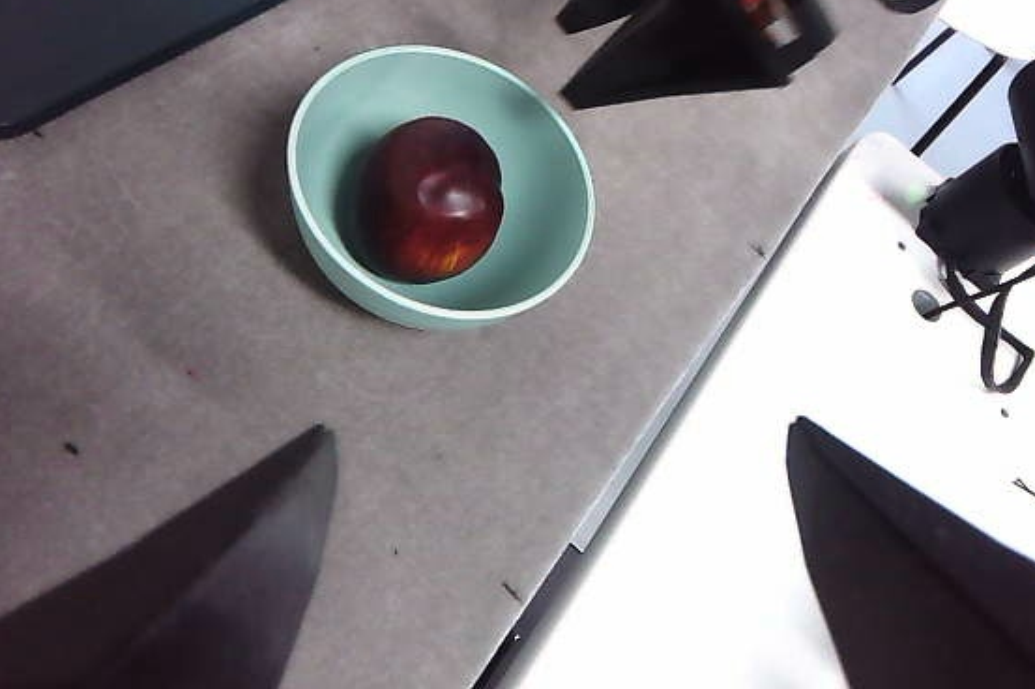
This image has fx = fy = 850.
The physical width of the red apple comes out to 0.056 meters.
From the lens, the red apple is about 0.316 meters away.
